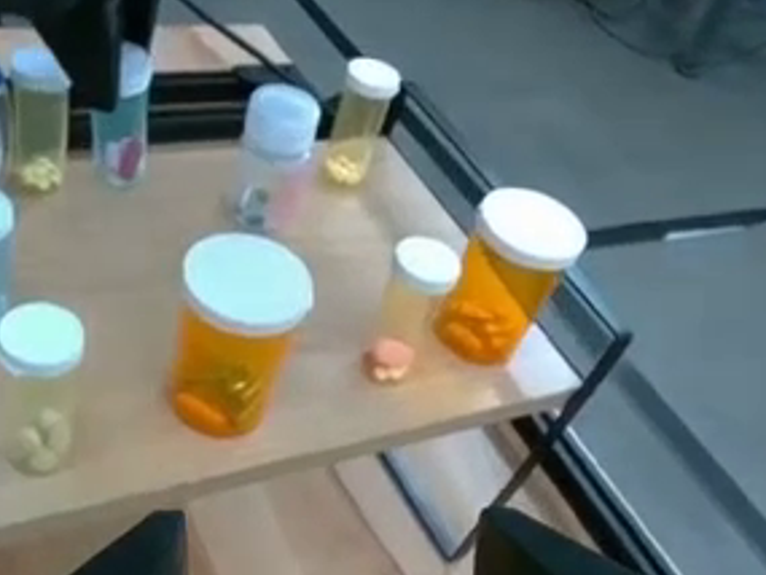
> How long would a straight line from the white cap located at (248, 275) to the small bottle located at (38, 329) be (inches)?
2.9in
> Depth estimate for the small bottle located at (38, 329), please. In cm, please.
26.7cm
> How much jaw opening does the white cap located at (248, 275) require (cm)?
4.3cm
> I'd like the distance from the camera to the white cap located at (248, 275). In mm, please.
295mm
